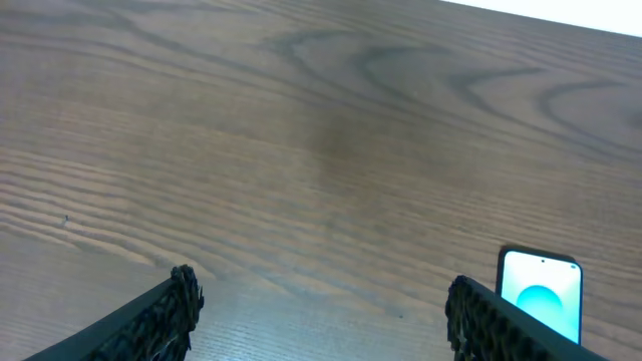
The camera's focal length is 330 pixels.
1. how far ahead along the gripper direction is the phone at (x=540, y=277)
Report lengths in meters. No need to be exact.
0.16
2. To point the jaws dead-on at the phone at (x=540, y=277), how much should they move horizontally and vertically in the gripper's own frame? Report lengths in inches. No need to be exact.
8 to the right and 6 down
